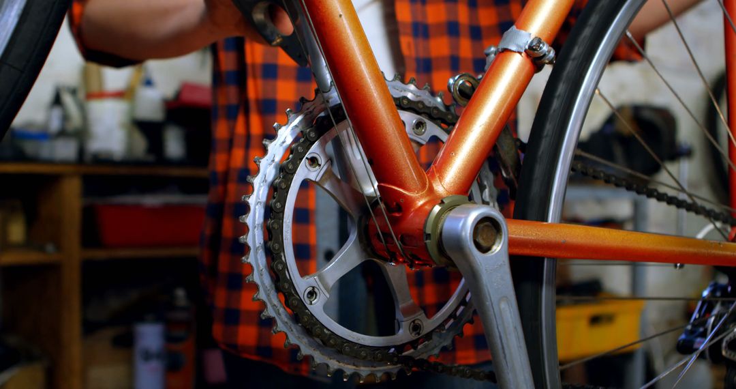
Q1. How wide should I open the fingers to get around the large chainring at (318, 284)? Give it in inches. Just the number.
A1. 8.0

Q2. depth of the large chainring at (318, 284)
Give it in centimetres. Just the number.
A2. 63.8

